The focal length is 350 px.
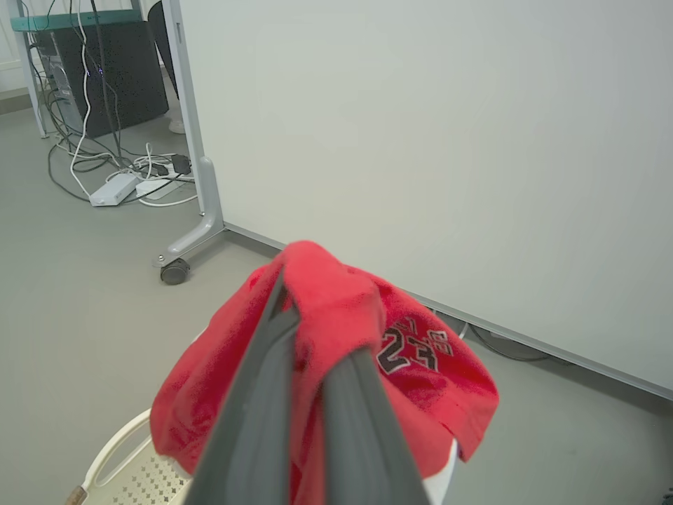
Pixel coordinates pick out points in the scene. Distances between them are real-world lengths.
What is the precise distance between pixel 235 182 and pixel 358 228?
31.0 cm

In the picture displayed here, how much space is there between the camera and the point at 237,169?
2.427 feet

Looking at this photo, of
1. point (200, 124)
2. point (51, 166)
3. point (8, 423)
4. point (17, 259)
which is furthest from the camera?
point (51, 166)

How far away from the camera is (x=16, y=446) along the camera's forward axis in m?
0.466

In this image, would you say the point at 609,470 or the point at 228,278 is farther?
the point at 228,278

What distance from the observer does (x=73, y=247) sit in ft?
2.830

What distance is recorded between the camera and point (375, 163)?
578 millimetres

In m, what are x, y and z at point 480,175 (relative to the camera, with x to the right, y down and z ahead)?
(0.207, -0.111, 0.510)

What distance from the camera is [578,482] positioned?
50.2 centimetres

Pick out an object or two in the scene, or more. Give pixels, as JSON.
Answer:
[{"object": "garment", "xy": [425, 379]}]

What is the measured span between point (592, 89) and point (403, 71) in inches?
8.92

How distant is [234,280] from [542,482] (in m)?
0.668

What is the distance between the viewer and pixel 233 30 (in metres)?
0.574

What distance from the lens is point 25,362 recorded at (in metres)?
0.580

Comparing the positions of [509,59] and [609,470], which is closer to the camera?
[509,59]

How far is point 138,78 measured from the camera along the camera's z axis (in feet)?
5.352

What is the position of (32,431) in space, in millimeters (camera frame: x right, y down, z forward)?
(-475, 282, 485)

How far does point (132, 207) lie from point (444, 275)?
962mm
